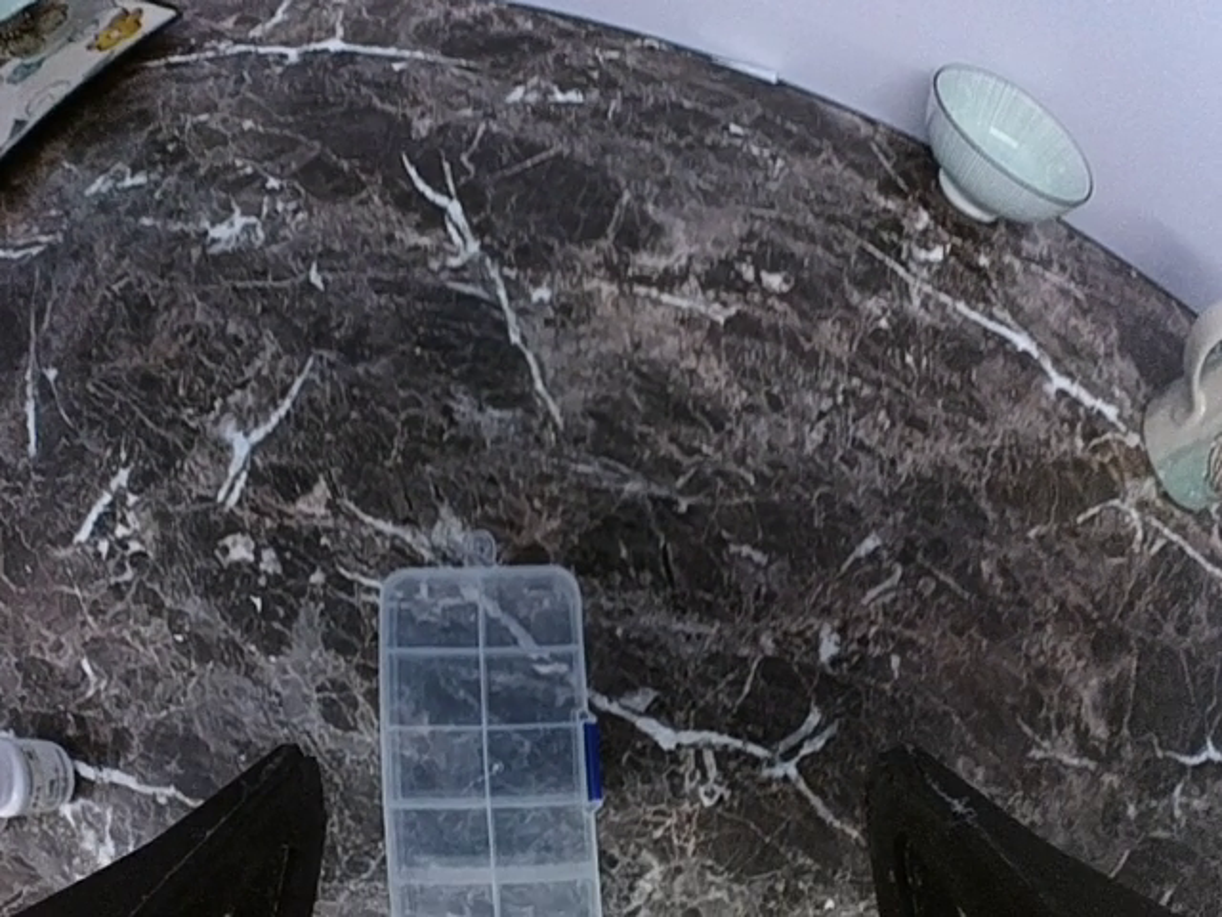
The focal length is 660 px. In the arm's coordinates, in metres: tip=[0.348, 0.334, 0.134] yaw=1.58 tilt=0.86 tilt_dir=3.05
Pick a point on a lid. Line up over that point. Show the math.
Lid: pixel (489, 774)
Where the gripper would land: (554, 757)
Offset right in the picture ≈ -0.021 m
Offset up in the picture ≈ -0.007 m
Picture right, in the arm's axes = (cos(yaw), sin(yaw)) = (cos(1.58), sin(1.58)) = (-0.009, 1.000)
Picture up, in the arm's axes = (-sin(yaw), cos(yaw)) = (-1.000, -0.009)
Move = offset right · picture right + offset up · picture up = -0.021 · (-0.009, 1.000) + (-0.007) · (-1.000, -0.009) = (0.007, -0.021) m
Goal = tip + move = (0.348, 0.334) + (0.007, -0.021) = (0.355, 0.313) m
Length of the move = √(0.007² + (-0.021)²) = 0.022 m
Lined up before moving (within 0.02 m)? 0.022 ≥ 0.02, so no
